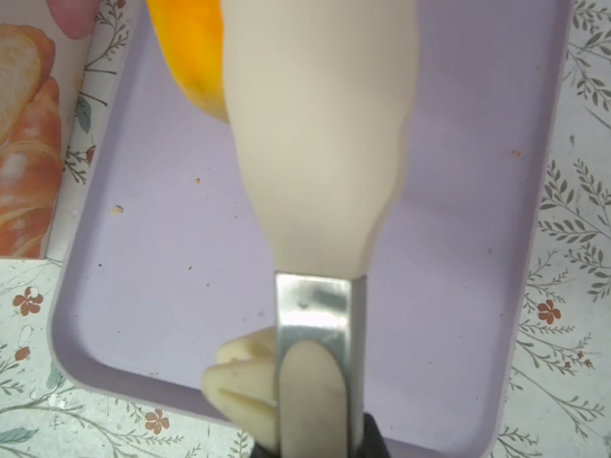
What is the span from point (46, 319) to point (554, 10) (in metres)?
0.381

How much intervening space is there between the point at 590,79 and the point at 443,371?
211 millimetres

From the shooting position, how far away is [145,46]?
23.2 centimetres

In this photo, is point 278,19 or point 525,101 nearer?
point 278,19

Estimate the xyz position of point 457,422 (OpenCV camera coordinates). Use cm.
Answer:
(9.4, 11.1, 20.7)

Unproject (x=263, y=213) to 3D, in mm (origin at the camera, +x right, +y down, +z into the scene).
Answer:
(-7, -3, 65)

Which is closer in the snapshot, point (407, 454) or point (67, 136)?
point (407, 454)

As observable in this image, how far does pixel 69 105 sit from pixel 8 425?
0.608 feet

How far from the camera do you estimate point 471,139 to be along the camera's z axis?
0.224 metres

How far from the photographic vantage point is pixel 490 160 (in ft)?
0.731

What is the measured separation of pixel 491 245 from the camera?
0.713 ft

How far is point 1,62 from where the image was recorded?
0.545 ft

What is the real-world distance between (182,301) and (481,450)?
20.1 centimetres

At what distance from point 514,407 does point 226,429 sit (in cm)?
18.0

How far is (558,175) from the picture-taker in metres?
0.225

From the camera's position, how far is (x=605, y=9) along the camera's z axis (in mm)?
236

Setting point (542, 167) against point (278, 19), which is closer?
point (278, 19)

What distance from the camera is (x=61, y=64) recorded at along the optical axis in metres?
0.207

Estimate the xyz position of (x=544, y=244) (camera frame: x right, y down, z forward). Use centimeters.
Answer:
(15.8, 1.0, 22.1)

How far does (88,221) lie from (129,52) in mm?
104

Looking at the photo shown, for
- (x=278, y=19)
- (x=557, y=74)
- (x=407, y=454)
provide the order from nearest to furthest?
(x=278, y=19) → (x=407, y=454) → (x=557, y=74)

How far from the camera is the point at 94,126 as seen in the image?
9.19 inches

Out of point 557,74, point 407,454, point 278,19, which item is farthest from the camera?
point 557,74
